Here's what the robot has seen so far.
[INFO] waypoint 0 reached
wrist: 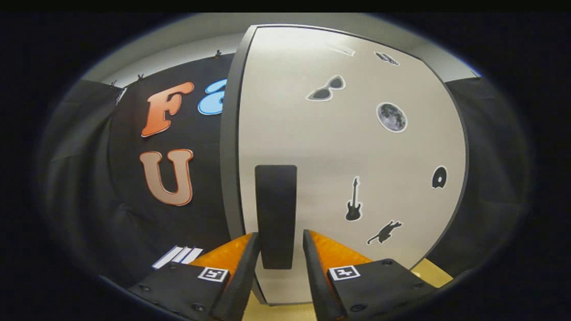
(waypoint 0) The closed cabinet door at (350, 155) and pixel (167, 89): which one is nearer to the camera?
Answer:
The closed cabinet door at (350, 155)
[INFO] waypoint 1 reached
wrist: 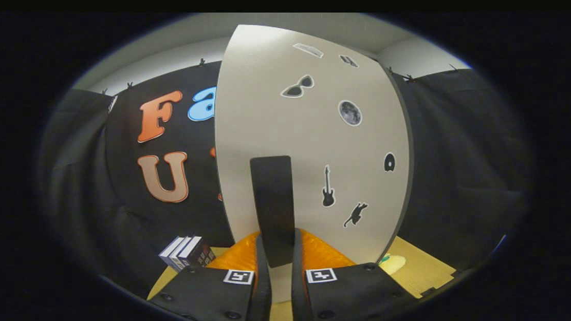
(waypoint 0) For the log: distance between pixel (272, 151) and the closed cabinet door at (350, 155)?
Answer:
8.2 cm
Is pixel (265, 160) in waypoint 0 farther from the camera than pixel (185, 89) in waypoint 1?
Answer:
No
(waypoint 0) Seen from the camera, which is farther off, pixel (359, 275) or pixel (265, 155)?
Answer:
Pixel (265, 155)
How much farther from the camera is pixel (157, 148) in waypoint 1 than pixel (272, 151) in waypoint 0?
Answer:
52.5 cm
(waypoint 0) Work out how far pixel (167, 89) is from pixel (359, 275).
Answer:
107.7 cm
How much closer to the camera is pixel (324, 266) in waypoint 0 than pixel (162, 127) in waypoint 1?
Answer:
62.3 cm
